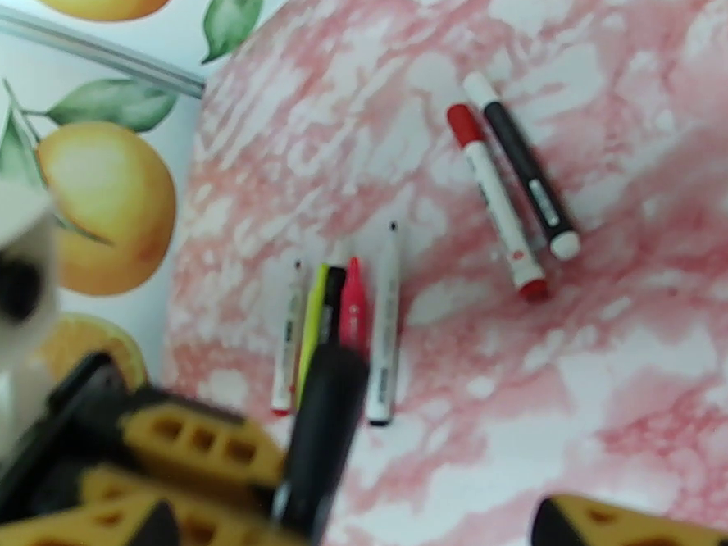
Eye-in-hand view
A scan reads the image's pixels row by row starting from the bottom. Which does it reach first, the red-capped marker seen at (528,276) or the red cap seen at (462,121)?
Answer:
The red-capped marker
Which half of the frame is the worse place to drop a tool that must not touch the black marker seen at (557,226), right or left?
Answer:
Right
